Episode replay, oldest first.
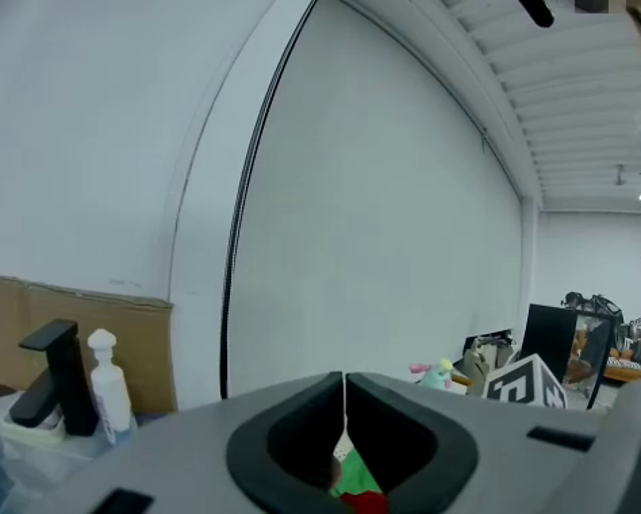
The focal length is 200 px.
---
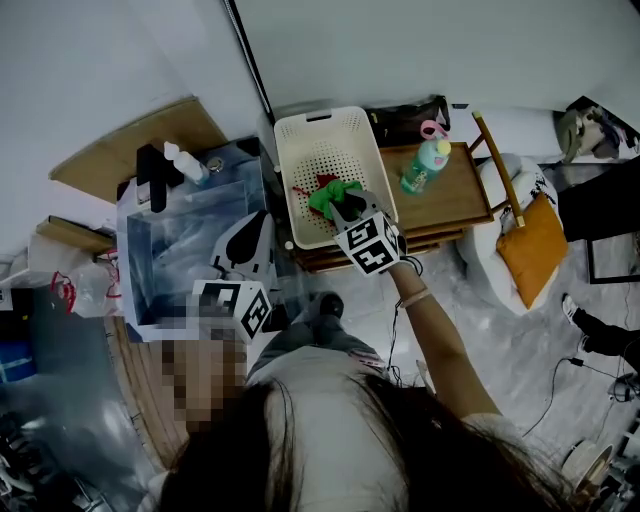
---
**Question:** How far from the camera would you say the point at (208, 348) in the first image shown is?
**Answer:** Roughly 345 millimetres.

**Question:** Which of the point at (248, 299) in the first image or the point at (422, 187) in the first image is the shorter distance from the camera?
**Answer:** The point at (248, 299) in the first image.

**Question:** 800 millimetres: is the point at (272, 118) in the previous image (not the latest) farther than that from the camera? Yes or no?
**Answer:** No.

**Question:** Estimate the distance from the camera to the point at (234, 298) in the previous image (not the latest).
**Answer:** Roughly 563 millimetres.

